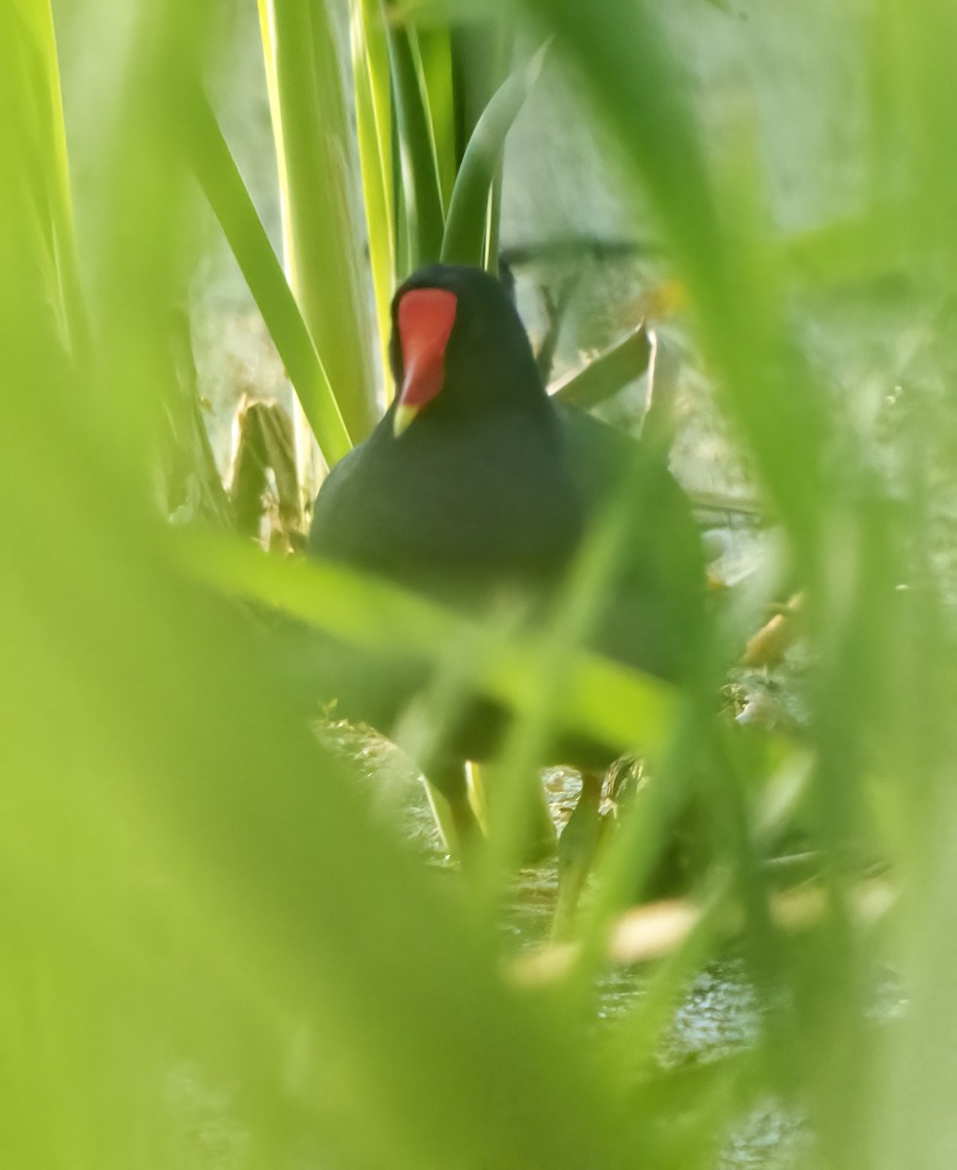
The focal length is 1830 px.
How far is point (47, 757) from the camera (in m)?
0.27
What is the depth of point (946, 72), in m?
0.28
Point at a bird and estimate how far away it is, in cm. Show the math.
Location: (500, 508)
Endpoints: (415, 274), (598, 798)
Span in pixels = sqrt((598 - 415)^2 + (798 - 274)^2) = 555 px
Physical span: about 19.2 cm
Distance = focal length * physical span / span in pixels = 1830 * 19.2 / 555 = 63.3 cm
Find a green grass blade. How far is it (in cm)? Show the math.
Location: (263, 276)
Endpoints: (193, 100), (340, 455)
Span in pixels = sqrt((340 - 193)^2 + (455 - 100)^2) = 384 px
Physical span: about 12.1 cm
Distance = focal length * physical span / span in pixels = 1830 * 12.1 / 384 = 57.7 cm
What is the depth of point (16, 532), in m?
0.27
